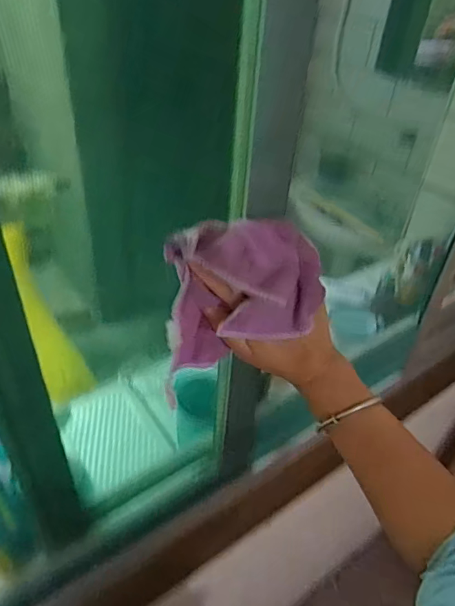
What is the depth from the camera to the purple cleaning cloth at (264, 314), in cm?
37.9
